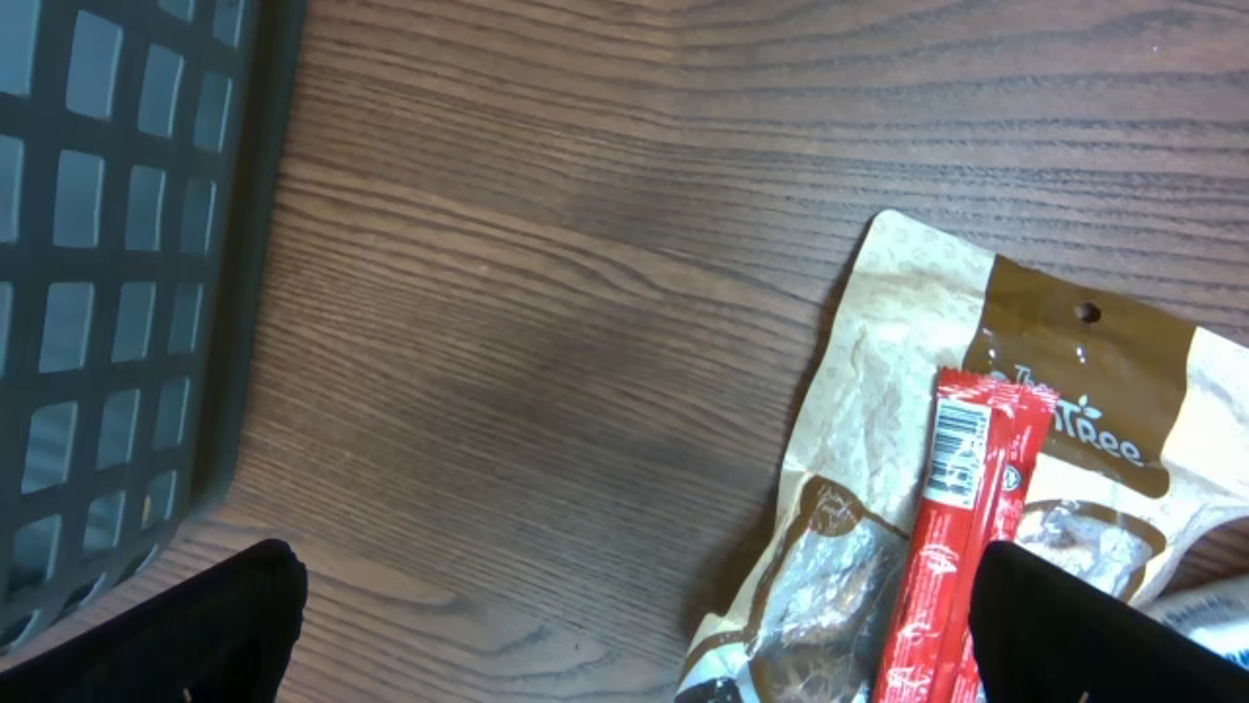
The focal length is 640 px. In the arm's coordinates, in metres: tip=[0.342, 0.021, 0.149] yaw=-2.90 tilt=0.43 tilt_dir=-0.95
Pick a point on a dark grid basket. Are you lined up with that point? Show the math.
Dark grid basket: at (145, 81)
Where the gripper would land: (690, 416)
Offset right in the picture ≈ -0.157 m
Offset up in the picture ≈ 0.108 m
Picture right, in the arm's axes = (cos(yaw), sin(yaw)) = (cos(-2.90), sin(-2.90)) = (-0.971, -0.239)
Picture up, in the arm's axes = (-sin(yaw), cos(yaw)) = (0.239, -0.971)
Move = offset right × picture right + offset up × picture up = -0.157 × (-0.971, -0.239) + 0.108 × (0.239, -0.971) = (0.178, -0.067) m
New position = tip + move = (0.342, 0.021) + (0.178, -0.067) = (0.520, -0.046) m
Distance to move = √(0.178² + (-0.067)²) = 0.190 m
Lined up (within 0.02 m)? 0.190 ≥ 0.02, so no
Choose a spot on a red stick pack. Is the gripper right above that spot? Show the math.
Red stick pack: at (990, 422)
Where the gripper would land: (690, 416)
Offset right in the picture ≈ 0.097 m
Offset up in the picture ≈ 0.007 m
Picture right, in the arm's axes = (cos(yaw), sin(yaw)) = (cos(-2.90), sin(-2.90)) = (-0.971, -0.239)
Picture up, in the arm's axes = (-sin(yaw), cos(yaw)) = (0.239, -0.971)
Move = offset right × picture right + offset up × picture up = 0.097 × (-0.971, -0.239) + 0.007 × (0.239, -0.971) = (-0.093, -0.030) m
New position = tip + move = (0.342, 0.021) + (-0.093, -0.030) = (0.249, -0.009) m
Distance to move = √((-0.093)² + (-0.030)²) = 0.098 m
Lined up (within 0.02 m)? 0.098 ≥ 0.02, so no
